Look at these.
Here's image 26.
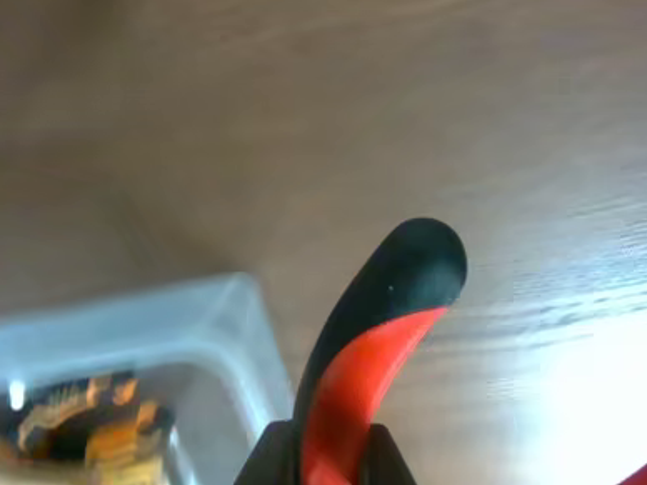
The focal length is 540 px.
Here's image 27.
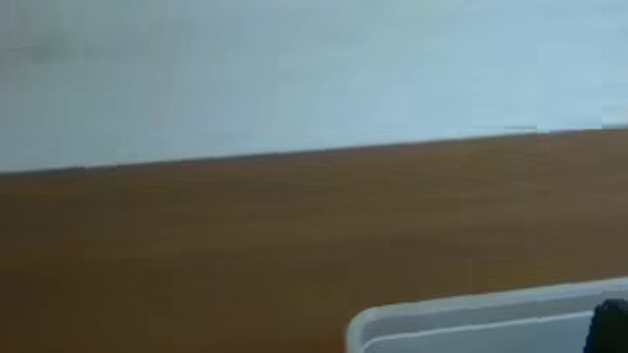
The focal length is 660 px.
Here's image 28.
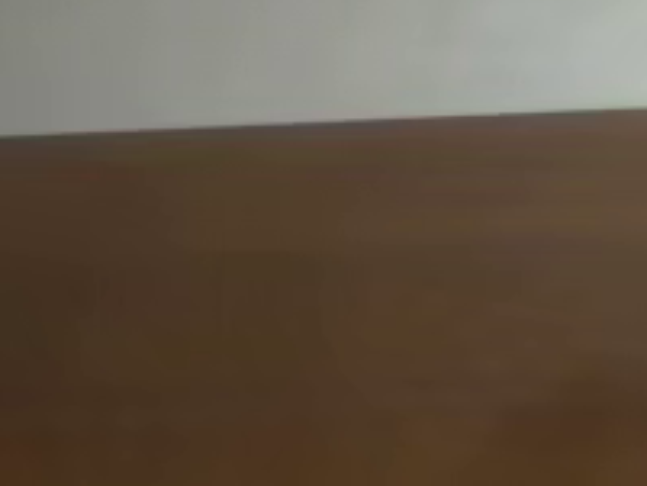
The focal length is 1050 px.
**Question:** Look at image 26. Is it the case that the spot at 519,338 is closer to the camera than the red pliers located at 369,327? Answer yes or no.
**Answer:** no

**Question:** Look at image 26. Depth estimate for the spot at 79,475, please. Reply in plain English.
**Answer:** Looks like 292 millimeters.

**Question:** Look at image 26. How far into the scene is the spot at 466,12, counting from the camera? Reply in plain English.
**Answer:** The depth is 241 millimeters.

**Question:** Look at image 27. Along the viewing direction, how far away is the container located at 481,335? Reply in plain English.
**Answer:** That's 341 millimeters.

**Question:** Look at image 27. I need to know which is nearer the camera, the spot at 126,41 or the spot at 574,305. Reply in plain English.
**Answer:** The spot at 574,305 sits closer.

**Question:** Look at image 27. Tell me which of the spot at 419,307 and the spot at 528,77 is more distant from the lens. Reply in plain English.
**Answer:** I'd go with the spot at 528,77.

